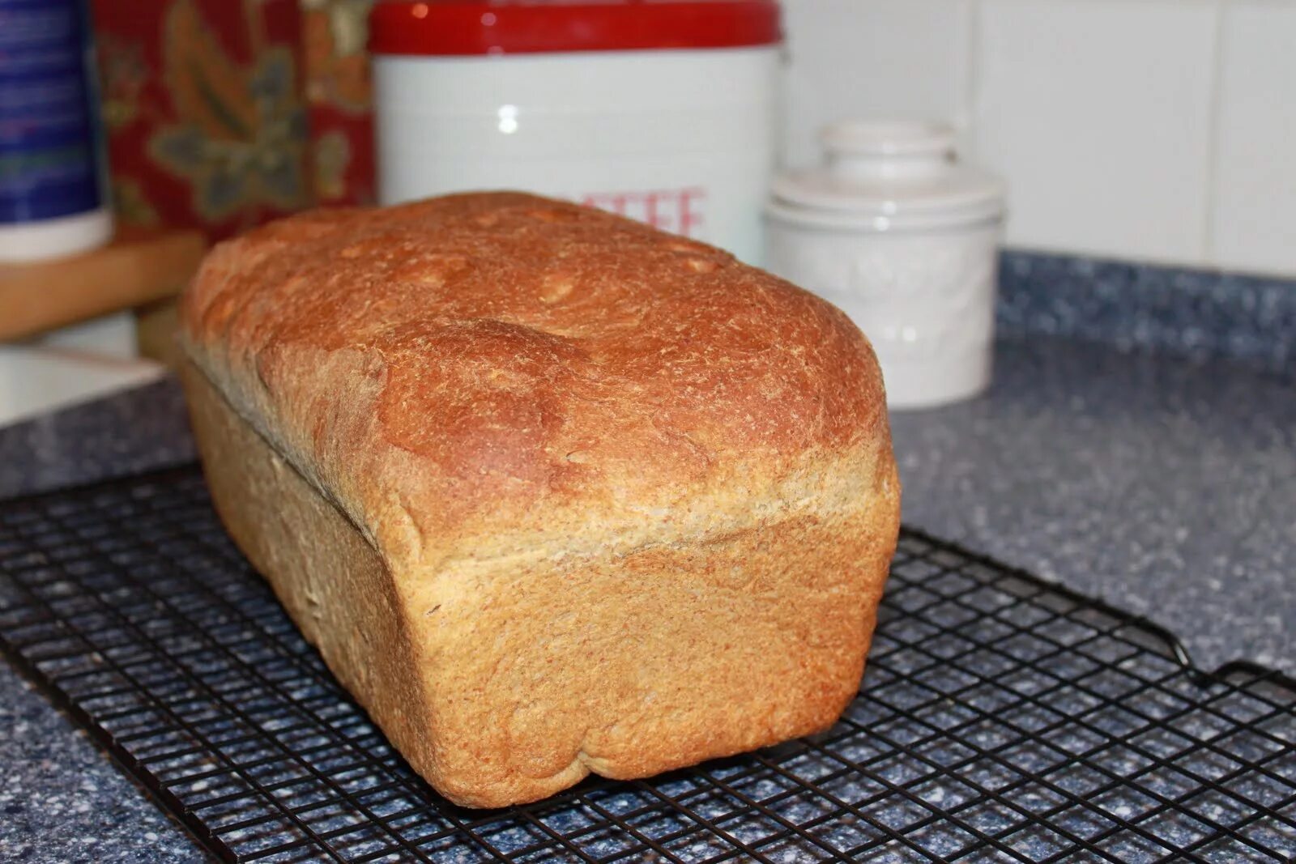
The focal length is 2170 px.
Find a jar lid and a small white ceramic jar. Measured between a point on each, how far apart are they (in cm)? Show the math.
Jar lid: at (888, 180), depth ≈ 81.9 cm
Small white ceramic jar: at (898, 252), depth ≈ 80.2 cm
Offset across the image ≈ 2.8 cm
Depth offset = 81.9 − 80.2 = 1.7 cm
Total distance = √(offset across the image² + depth offset²) = √(2.8² + 1.7²) = 3.3 cm
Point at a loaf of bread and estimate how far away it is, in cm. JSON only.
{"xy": [544, 483], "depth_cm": 50.1}
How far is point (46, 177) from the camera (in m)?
0.96
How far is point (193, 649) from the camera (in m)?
0.61
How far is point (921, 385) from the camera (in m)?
0.82
